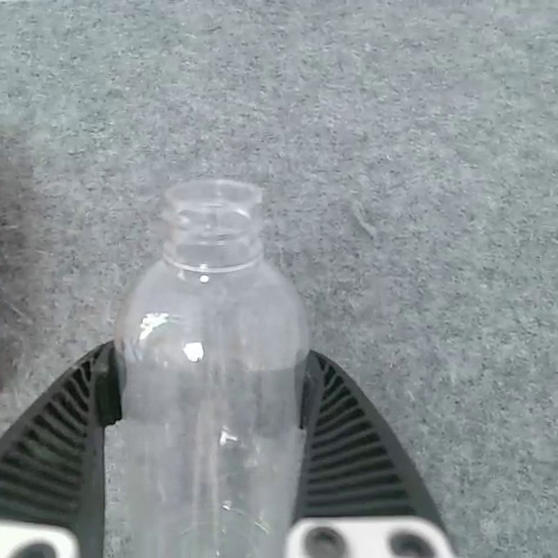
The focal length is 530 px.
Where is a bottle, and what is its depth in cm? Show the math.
Position in the image: (191, 360)
Edge pixels: (120, 369), (303, 369)
Size in pixels = 303 - 120 = 183 px
Physical size ≈ 4.4 cm
Distance from the camera = focal length · physical size / size in pixels = 530 · 4.4 / 183 = 12.7 cm
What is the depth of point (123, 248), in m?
0.306
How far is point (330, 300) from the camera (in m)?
0.292
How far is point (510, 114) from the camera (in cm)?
34.8
